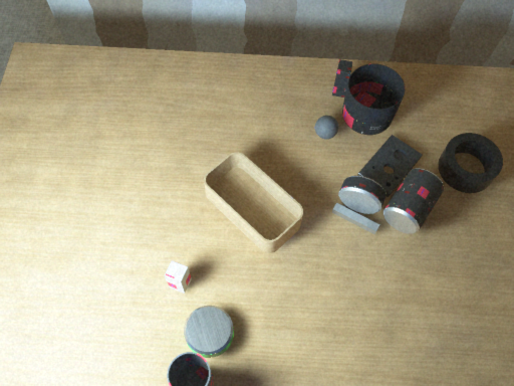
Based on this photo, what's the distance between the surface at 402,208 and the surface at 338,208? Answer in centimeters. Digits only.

12.3

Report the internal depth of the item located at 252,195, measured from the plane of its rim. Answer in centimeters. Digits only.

5.5

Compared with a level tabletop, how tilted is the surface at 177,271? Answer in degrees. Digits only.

1

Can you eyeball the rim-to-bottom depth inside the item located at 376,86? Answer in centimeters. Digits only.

8.8

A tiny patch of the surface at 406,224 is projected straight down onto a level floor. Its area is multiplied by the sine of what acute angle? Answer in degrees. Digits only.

0

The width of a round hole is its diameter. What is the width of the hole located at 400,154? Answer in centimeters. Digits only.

2.7

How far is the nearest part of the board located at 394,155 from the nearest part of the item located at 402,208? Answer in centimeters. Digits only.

1.1

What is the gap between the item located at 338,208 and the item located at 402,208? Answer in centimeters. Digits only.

1.6

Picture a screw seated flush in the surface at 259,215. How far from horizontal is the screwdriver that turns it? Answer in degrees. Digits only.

90

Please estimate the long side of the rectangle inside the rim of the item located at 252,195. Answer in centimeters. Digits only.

18.4

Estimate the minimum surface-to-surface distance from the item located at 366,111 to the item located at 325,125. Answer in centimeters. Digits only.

2.7

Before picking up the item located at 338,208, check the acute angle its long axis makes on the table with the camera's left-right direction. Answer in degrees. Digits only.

30

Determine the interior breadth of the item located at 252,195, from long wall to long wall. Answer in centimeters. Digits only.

9.3

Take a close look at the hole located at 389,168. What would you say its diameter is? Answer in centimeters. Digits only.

2.3

